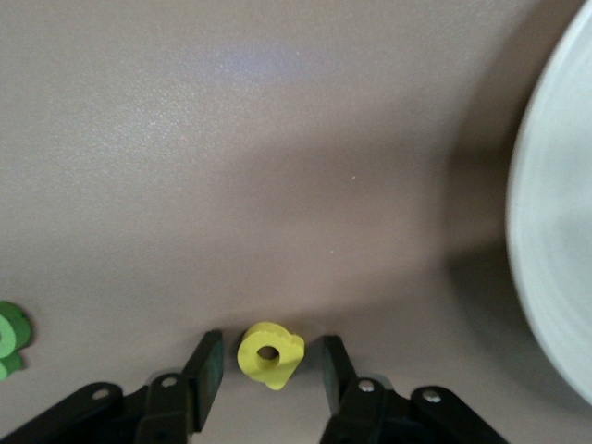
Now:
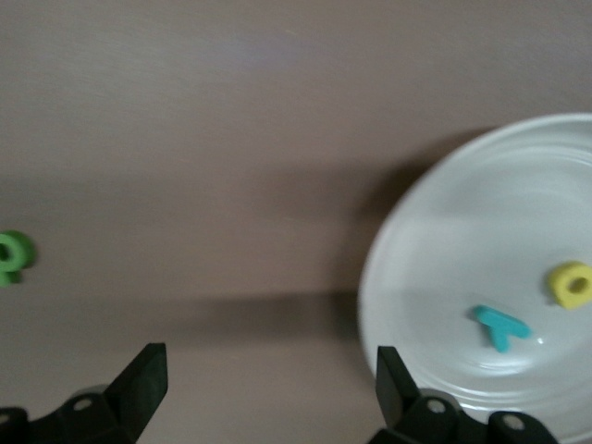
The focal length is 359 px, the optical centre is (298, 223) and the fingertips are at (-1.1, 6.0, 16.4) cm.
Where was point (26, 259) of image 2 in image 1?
[21, 335]
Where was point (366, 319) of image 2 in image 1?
[523, 275]
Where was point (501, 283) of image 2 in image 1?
out of view
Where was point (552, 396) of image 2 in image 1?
out of view
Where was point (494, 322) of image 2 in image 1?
out of view
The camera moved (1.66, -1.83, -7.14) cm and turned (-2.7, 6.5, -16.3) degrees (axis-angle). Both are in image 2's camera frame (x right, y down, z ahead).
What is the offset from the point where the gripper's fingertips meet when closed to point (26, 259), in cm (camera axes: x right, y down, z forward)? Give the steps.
Same point in image 1: (21, 335)
Lens distortion: small
Corrected for the turn = (21, 335) rotated by (2.7, -6.5, 16.3) degrees = (-68, 232)
Disparity in x = -68 - 26 = -94 px
Pixels from centre = -68 - 298 = -366 px
Depth = (focal length · move right - pixels from centre · move ahead) / disparity = (359 · 1.66 - (-366) · (-7.14)) / (-94) = (595.94 - 2613.24) / (-94) = -2017.3 / (-94) = 21.5 cm
Right of the camera ≈ -16.5 cm
Down from the camera ≈ 2.2 cm
From the fingertips = (right, down, depth) - fingertips = (-16.5, 2.2, 21.5) - (-1.1, 6.0, 16.4) = (-15.4, -3.8, 5.1) cm
Would closing now pinch that exact spot? no
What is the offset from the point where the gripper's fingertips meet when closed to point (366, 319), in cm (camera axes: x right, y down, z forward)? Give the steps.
Same point in image 1: (523, 275)
Lens distortion: small
Corrected for the turn = (523, 275) rotated by (2.7, -6.5, 16.3) degrees = (449, 307)
Disparity in x = 449 - 366 = 83 px
Pixels from centre = 449 - 298 = 151 px
Depth = (focal length · move right - pixels from centre · move ahead) / disparity = (359 · 1.66 - 151 · (-7.14)) / 83 = (595.94 - (-1078.14)) / 83 = 1674.08 / 83 = 20.2 cm
Right of the camera = (x - centre x) · depth / focal length = (366 - 298) · 20.2 / 359 = 3.8 cm
Down from the camera = (y - centre y) · depth / focal length = (319 - 223) · 20.2 / 359 = 5.4 cm
From the fingertips = (right, down, depth) - fingertips = (3.8, 5.4, 20.2) - (-1.1, 6.0, 16.4) = (4.9, -0.6, 3.8) cm
Would closing now pinch that exact spot? no
